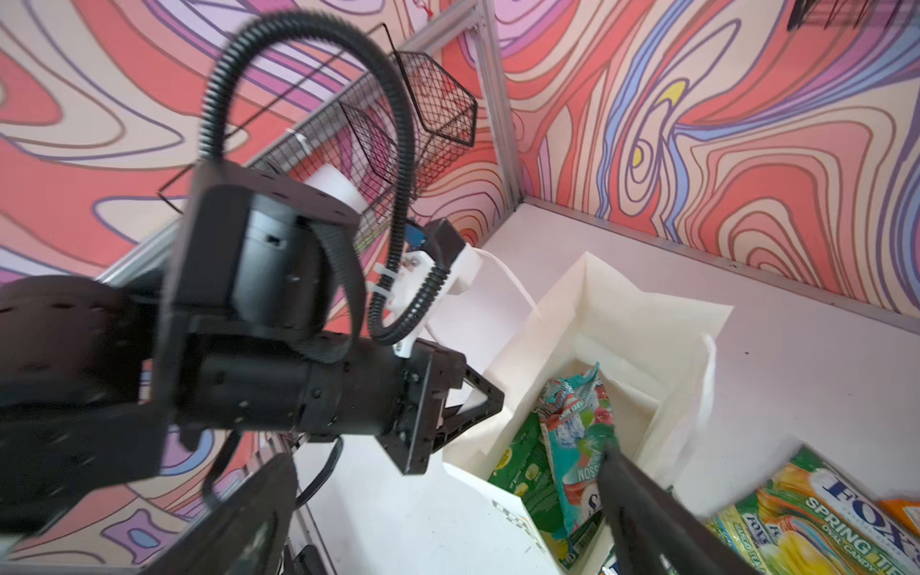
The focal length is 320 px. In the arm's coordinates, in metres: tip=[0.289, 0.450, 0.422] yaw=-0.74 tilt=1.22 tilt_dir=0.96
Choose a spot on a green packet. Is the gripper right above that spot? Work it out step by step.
Green packet: at (520, 478)
Spot straight below the gripper: (557, 563)
Offset right in the picture ≈ -0.016 m
Offset up in the picture ≈ 0.067 m
Picture right, in the arm's axes = (cos(yaw), sin(yaw)) = (cos(-0.74), sin(-0.74)) = (0.738, -0.674)
Picture up, in the arm's axes = (-sin(yaw), cos(yaw)) = (0.674, 0.738)
Move = offset right · picture right + offset up · picture up = -0.016 · (0.738, -0.674) + 0.067 · (0.674, 0.738) = (0.033, 0.060) m
New position = tip + move = (0.289, 0.450) + (0.033, 0.060) = (0.322, 0.510) m
Length of the move = √(0.033² + 0.060²) = 0.068 m
Lined up (within 0.02 m)? 0.068 ≥ 0.02, so no
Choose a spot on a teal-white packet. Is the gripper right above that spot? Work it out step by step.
Teal-white packet: at (578, 448)
Spot straight below the gripper: (557, 563)
Offset right in the picture ≈ 0.051 m
Offset up in the picture ≈ 0.079 m
Picture right, in the arm's axes = (cos(yaw), sin(yaw)) = (cos(-0.74), sin(-0.74)) = (0.738, -0.674)
Picture up, in the arm's axes = (-sin(yaw), cos(yaw)) = (0.674, 0.738)
Move = offset right · picture right + offset up · picture up = 0.051 · (0.738, -0.674) + 0.079 · (0.674, 0.738) = (0.091, 0.024) m
New position = tip + move = (0.289, 0.450) + (0.091, 0.024) = (0.380, 0.474) m
Length of the move = √(0.091² + 0.024²) = 0.094 m
Lined up (within 0.02 m)? 0.094 ≥ 0.02, so no
